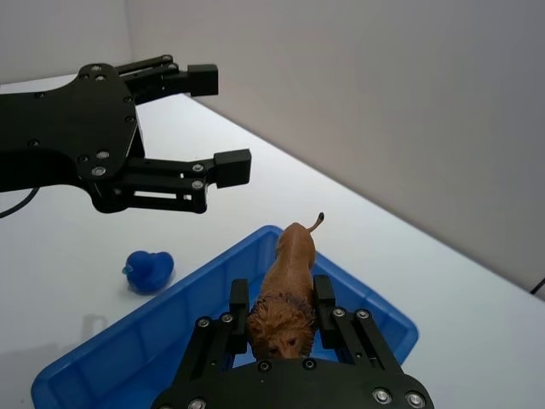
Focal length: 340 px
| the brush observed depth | Can't see any brush |
